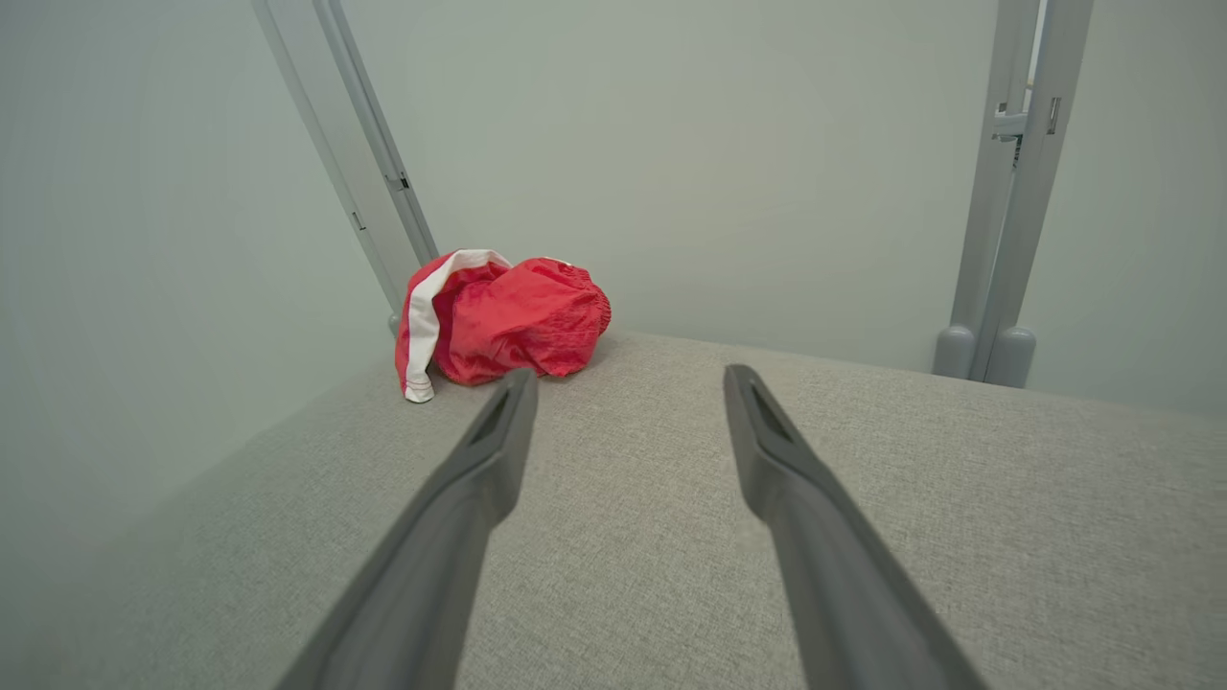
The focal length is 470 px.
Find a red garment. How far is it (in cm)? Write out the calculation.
Pixel: (496, 317)
Edge pixels: (399, 333), (604, 296)
Span in the image = √((604 − 399)² + (333 − 296)²) = 208 px
True span ≈ 18.8 cm
Depth = focal length × true span / span in the image = 470 × 18.8 / 208 = 42.5 cm
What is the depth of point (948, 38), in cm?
38.9
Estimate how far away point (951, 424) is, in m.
0.288
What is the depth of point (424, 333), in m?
0.419
